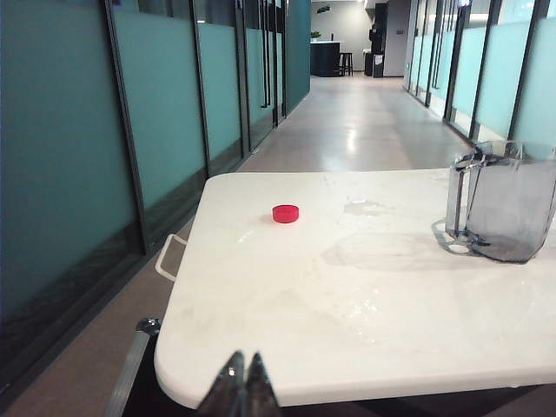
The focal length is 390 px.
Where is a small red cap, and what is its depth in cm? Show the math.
Location: (287, 213)
Edge pixels: (273, 213), (298, 213)
Size in pixels = 298 - 273 = 25 px
True size ≈ 3.1 cm
Distance = focal length * true size / size in pixels = 390 * 3.1 / 25 = 48.4 cm
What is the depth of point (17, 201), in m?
1.241
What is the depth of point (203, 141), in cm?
265.6
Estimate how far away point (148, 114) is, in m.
2.014
